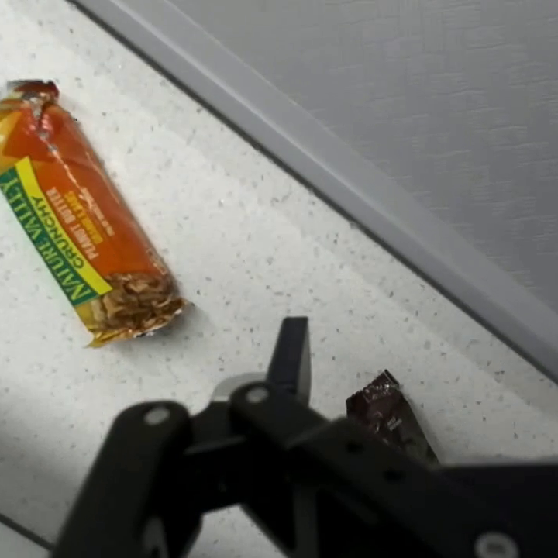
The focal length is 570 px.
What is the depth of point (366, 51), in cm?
23.8
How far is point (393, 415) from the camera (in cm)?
26.4
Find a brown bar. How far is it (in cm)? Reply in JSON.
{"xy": [389, 418], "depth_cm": 26.3}
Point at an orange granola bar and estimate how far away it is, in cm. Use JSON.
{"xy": [79, 216], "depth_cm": 24.6}
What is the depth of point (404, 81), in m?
0.240
